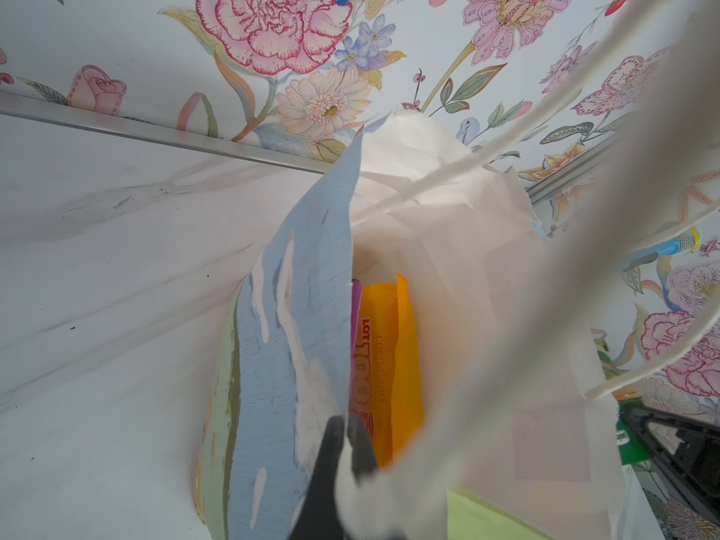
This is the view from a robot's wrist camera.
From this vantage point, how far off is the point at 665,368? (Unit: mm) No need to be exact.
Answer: 668mm
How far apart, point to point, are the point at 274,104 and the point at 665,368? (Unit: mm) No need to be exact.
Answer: 895mm
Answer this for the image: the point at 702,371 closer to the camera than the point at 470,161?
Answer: No
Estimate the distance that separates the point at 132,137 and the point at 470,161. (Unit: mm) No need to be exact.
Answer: 386mm
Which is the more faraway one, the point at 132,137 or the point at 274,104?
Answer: The point at 274,104
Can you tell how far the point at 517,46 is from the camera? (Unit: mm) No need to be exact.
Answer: 444mm
